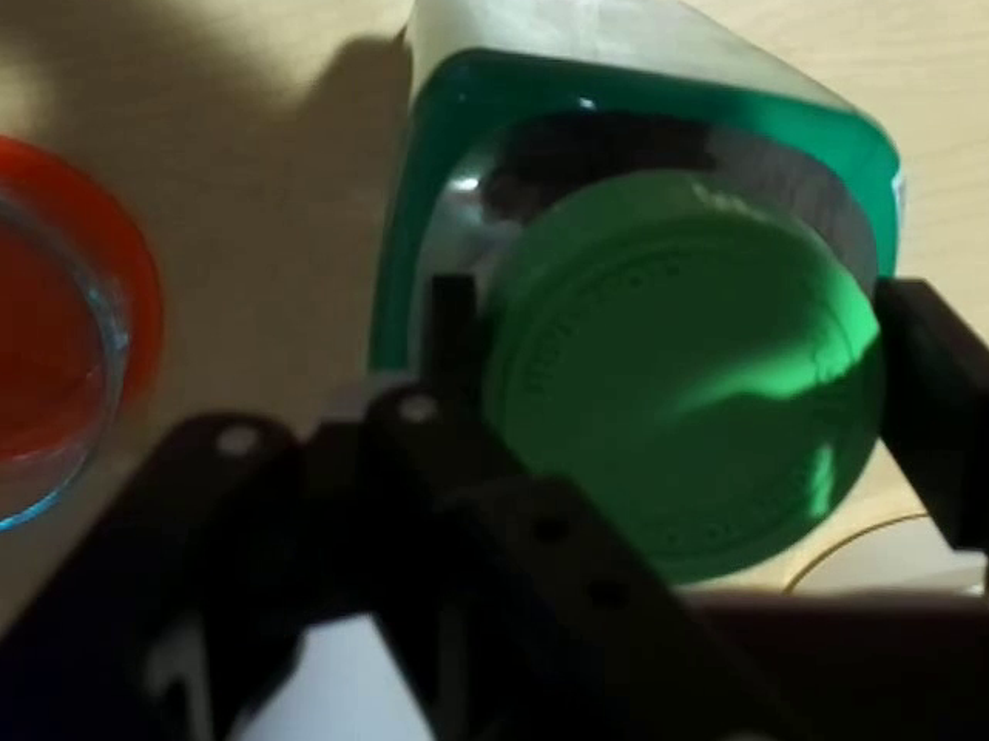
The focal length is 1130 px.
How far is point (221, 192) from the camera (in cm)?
50.9
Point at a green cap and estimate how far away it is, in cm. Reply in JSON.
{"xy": [685, 335], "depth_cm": 14.5}
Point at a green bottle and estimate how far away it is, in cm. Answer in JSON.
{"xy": [651, 186], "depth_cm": 15.4}
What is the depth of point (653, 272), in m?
0.143
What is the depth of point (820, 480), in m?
0.152
